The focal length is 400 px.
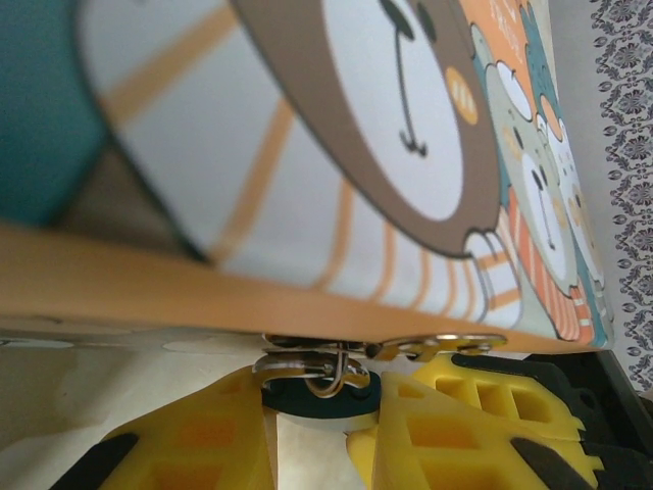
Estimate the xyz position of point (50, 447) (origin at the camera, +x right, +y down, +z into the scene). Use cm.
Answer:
(-6.0, 4.4, 8.8)

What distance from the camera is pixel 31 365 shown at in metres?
0.087

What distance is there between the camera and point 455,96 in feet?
0.280

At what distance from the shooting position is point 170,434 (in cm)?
6.5

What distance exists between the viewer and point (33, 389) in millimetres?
86

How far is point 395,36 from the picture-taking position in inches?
2.81

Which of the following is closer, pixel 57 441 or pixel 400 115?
pixel 400 115

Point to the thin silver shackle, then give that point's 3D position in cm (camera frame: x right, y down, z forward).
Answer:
(306, 365), at (-0.3, 2.3, 8.0)

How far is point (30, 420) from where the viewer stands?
0.281 feet

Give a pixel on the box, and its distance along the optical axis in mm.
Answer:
[337, 153], 53 mm

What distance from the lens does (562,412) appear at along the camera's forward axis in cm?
12.1

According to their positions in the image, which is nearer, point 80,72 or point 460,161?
point 80,72

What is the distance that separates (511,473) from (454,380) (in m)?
0.074

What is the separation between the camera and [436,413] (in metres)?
0.072

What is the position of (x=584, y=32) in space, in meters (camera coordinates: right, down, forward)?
(0.360, -0.294, 0.540)

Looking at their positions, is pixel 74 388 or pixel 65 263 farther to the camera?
pixel 74 388

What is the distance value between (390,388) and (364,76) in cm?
5.9

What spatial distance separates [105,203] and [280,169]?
1.9 centimetres

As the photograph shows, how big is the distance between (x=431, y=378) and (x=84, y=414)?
0.317 feet
